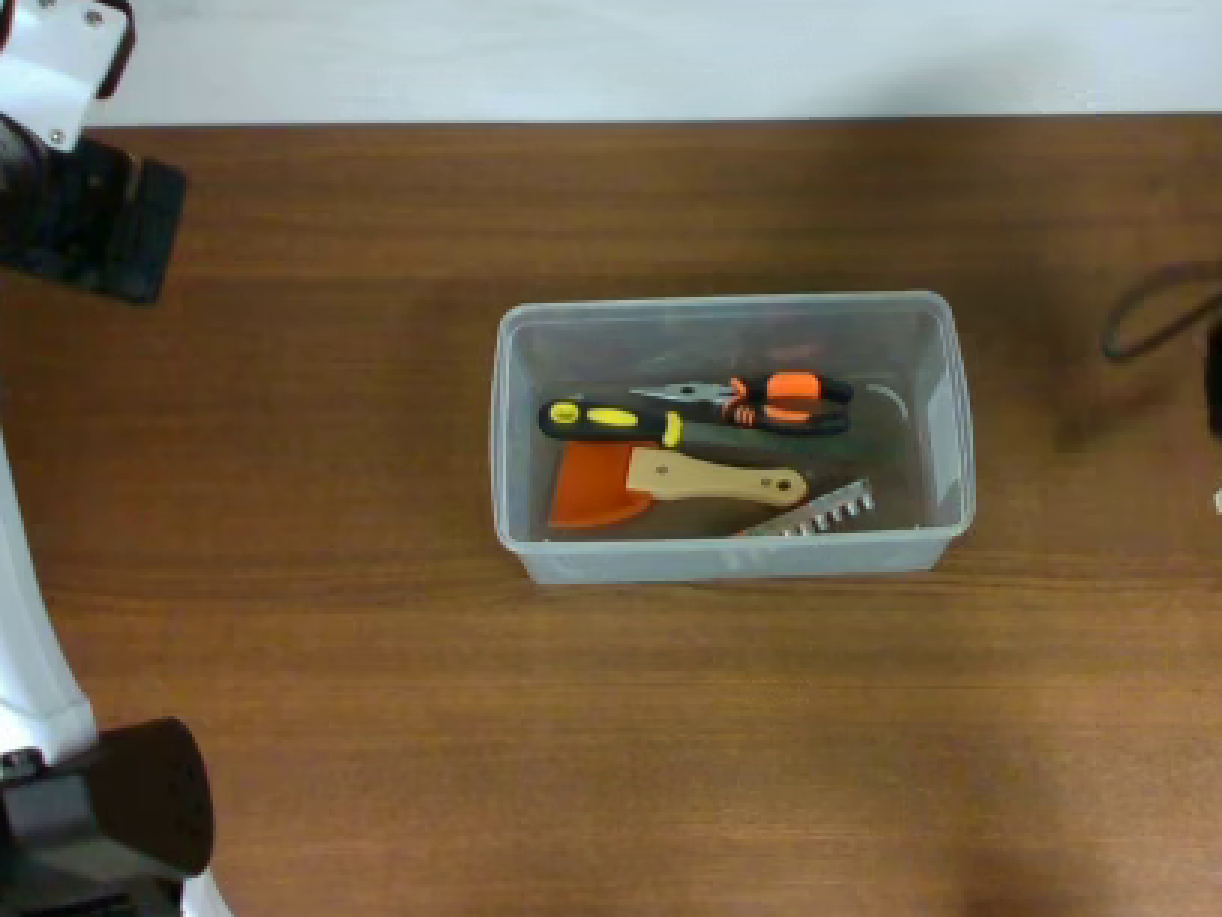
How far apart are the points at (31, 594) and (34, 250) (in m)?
0.210
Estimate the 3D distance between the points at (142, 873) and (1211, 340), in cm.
61.1
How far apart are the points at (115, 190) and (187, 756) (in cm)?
25.9
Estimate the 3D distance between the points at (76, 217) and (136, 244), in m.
0.031
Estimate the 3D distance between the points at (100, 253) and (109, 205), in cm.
2.2
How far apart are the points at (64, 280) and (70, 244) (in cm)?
1.6
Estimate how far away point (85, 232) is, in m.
0.612
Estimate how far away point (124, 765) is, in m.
0.470
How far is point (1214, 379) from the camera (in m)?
0.767
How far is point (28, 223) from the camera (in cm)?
57.6
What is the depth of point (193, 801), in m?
0.531
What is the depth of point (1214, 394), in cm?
76.5
